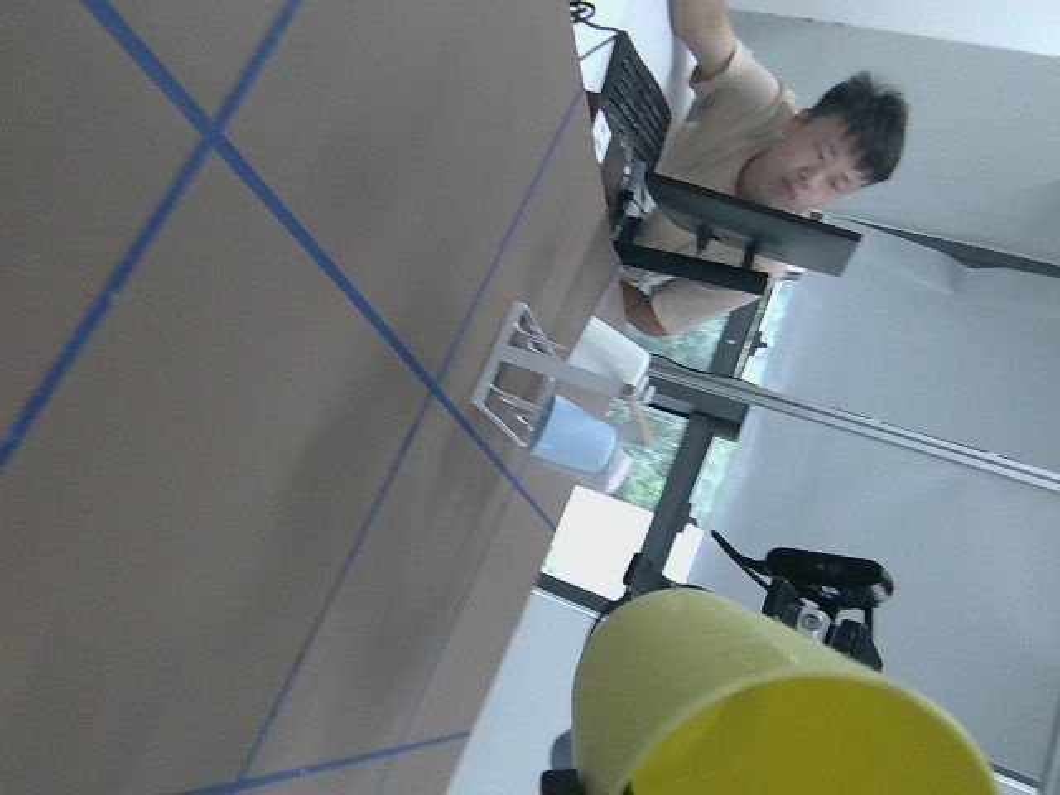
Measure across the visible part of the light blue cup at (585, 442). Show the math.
Real size ≈ 8.9 cm
Endpoints: (541, 423), (613, 454)
Size in pixels = √((613 − 541)² + (454 − 423)²) = 78 px
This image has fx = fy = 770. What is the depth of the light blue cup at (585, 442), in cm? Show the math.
Depth = focal length × real size / size in pixels = 770 × 8.9 / 78 = 87.9 cm
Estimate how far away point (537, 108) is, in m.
0.692
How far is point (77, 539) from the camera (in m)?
0.388
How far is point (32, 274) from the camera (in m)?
0.334
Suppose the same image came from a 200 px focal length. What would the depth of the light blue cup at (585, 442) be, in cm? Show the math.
Depth = focal length × real size / size in pixels = 200 × 8.9 / 78 = 22.8 cm
